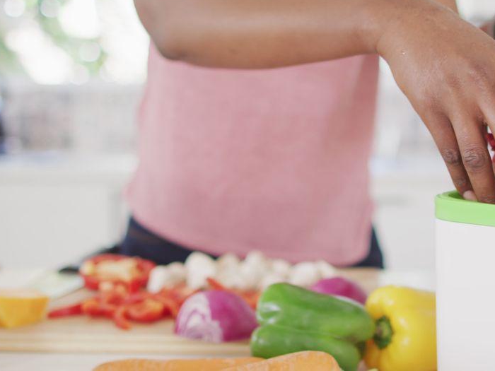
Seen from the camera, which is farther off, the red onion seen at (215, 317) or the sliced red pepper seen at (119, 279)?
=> The sliced red pepper.
